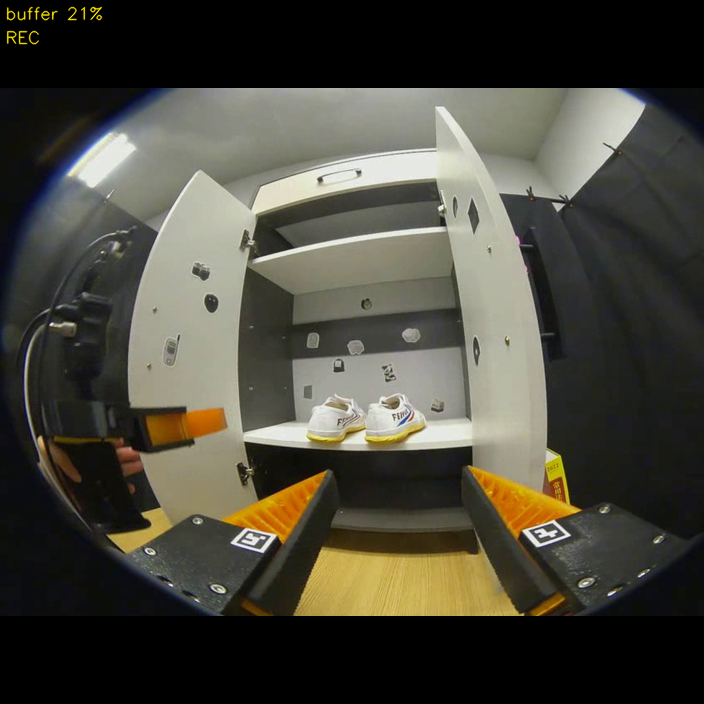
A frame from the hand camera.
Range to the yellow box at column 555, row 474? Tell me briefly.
34.8 centimeters.
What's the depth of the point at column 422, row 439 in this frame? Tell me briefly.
43.8 centimeters from the camera.
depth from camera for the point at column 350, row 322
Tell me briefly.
Approximately 78.5 centimeters.
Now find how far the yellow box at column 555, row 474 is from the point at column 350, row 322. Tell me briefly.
Close to 69.5 centimeters.
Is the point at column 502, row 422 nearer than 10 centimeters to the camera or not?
no
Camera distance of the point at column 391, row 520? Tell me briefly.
It's about 42.0 centimeters away.
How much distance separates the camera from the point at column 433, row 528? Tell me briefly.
36.8 centimeters from the camera.
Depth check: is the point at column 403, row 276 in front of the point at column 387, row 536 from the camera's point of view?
no
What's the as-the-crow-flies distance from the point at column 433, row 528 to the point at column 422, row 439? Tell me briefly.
About 20.4 centimeters, straight-line.
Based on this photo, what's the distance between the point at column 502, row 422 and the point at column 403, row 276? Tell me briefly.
Estimated: 60.7 centimeters.
